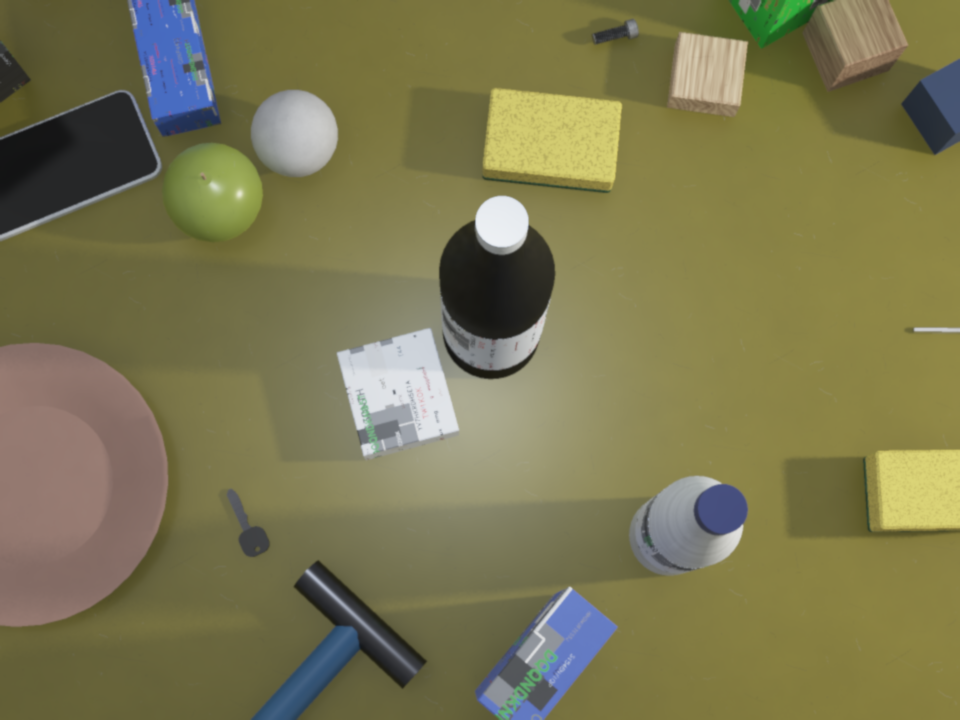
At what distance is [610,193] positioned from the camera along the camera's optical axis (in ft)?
3.751

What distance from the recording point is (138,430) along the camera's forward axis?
108.6 cm

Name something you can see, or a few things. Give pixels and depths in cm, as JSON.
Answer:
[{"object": "box", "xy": [545, 658], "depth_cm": 91.1}, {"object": "hammer", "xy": [339, 646], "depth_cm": 104.9}]

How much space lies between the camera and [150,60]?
3.658ft

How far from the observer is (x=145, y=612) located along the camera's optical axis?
1.077 m

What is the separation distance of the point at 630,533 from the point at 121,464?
1.273 feet

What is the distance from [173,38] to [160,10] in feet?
0.084

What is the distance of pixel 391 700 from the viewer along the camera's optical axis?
106.7 centimetres

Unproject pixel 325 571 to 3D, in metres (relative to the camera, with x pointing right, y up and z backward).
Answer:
(-0.114, -0.156, -1.064)

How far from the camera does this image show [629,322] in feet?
3.687

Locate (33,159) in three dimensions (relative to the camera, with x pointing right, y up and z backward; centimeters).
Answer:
(-35.2, 15.8, -113.4)

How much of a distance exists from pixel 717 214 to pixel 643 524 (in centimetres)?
27.7

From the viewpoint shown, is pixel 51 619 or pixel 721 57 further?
pixel 721 57

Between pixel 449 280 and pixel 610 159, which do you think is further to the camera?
pixel 610 159

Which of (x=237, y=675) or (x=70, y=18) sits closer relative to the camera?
(x=237, y=675)

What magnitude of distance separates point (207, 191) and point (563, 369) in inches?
11.87

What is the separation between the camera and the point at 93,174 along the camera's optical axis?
1132 mm

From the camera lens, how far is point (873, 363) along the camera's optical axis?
1120mm
